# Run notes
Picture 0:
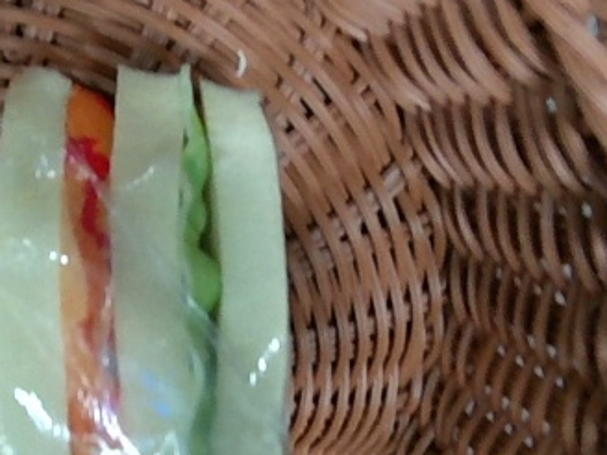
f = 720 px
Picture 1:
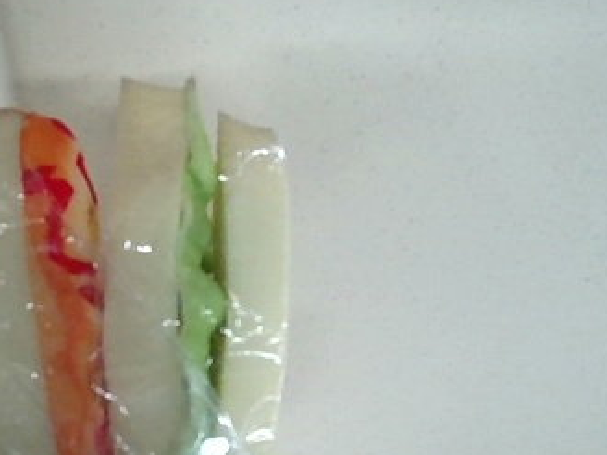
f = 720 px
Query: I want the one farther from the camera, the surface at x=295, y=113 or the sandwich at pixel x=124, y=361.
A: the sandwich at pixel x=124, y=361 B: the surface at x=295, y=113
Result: B: the surface at x=295, y=113
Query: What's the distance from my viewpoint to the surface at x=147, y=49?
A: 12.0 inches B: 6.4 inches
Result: B: 6.4 inches
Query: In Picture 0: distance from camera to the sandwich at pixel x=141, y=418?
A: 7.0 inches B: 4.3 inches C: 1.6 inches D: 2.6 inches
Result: B: 4.3 inches
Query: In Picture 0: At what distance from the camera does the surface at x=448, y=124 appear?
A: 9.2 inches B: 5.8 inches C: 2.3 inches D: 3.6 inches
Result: B: 5.8 inches
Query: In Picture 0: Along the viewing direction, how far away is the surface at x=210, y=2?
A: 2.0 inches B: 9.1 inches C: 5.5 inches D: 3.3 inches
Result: C: 5.5 inches
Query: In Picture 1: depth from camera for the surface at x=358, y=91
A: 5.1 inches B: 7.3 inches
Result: B: 7.3 inches
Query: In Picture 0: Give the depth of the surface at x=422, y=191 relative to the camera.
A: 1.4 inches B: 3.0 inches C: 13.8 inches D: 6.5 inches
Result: D: 6.5 inches
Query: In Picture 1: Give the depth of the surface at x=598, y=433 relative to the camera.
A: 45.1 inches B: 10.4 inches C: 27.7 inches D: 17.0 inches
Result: B: 10.4 inches
